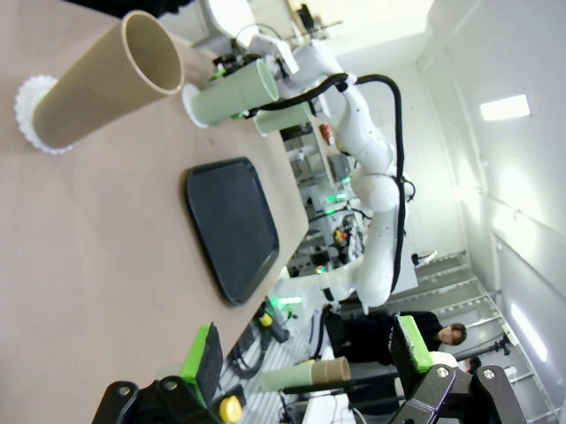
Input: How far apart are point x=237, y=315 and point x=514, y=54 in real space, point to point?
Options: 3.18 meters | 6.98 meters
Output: 3.18 meters
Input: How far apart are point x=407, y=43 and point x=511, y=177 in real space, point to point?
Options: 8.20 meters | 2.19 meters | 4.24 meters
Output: 2.19 meters
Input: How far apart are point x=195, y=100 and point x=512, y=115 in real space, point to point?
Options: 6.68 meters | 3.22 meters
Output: 3.22 meters
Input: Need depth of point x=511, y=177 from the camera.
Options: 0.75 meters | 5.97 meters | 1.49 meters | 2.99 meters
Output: 2.99 meters
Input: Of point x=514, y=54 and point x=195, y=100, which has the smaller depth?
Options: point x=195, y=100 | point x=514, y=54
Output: point x=195, y=100
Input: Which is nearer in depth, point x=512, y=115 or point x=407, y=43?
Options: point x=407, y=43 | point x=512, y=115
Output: point x=512, y=115
